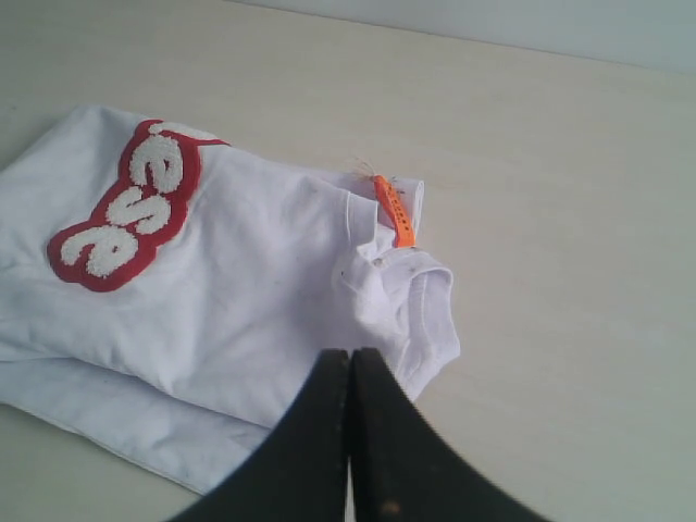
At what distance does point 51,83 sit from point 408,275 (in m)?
0.409

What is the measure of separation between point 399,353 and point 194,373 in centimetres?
11.4

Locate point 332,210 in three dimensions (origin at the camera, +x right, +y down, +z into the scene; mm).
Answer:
(-8, -19, 331)

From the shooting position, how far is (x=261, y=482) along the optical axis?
6.8 centimetres

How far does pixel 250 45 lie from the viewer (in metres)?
0.550

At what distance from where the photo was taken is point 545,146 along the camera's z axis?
1.420ft

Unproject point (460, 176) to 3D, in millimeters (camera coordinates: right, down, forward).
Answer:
(89, -50, 415)

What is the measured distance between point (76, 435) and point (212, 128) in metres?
0.268

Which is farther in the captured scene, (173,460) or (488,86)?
(488,86)

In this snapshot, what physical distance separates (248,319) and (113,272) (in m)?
0.090

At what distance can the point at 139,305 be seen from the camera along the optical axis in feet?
1.043

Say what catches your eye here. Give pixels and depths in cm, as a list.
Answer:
- T-shirt [251, 283]: 32.7 cm
- orange neck tag [397, 212]: 35.2 cm
- logo [125, 208]: 36.4 cm

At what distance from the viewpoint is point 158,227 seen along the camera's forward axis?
13.82 inches

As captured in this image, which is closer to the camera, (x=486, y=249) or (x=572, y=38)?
(x=486, y=249)

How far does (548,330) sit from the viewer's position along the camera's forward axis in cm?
32.6

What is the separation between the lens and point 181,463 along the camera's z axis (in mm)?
275

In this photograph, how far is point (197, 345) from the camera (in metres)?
0.305

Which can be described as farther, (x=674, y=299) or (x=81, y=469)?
(x=674, y=299)
